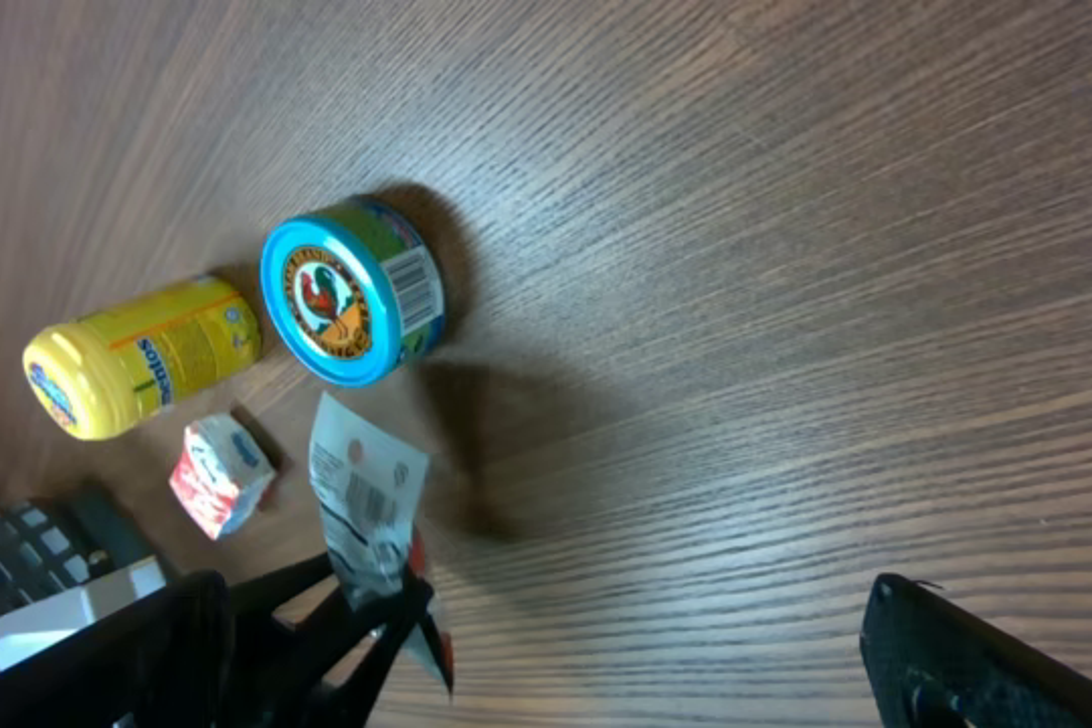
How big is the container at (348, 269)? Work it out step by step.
Actual size ≈ 6.6 cm
Opposite edges: (308, 213), (395, 365)
Size in the image = √((395 − 308)² + (365 − 213)²) = 175 px
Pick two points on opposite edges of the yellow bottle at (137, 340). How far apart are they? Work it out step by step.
Actual size ≈ 5.0 cm
Opposite edges: (120, 305), (169, 403)
Size in the image = √((169 − 120)² + (403 − 305)²) = 110 px
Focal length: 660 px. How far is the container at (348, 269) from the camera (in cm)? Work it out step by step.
Depth = focal length × actual size ÷ size in the image = 660 × 6.6 ÷ 175 = 24.9 cm
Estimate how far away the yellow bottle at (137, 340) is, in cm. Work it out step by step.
Depth = focal length × actual size ÷ size in the image = 660 × 5.0 ÷ 110 = 30.0 cm
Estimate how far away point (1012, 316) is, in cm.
17.2
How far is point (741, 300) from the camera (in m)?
0.21
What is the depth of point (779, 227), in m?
0.19
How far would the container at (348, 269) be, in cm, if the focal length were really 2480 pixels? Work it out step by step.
Depth = focal length × actual size ÷ size in the image = 2480 × 6.6 ÷ 175 = 93.5 cm
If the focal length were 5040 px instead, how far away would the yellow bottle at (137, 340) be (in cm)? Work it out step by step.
Depth = focal length × actual size ÷ size in the image = 5040 × 5.0 ÷ 110 = 229.1 cm
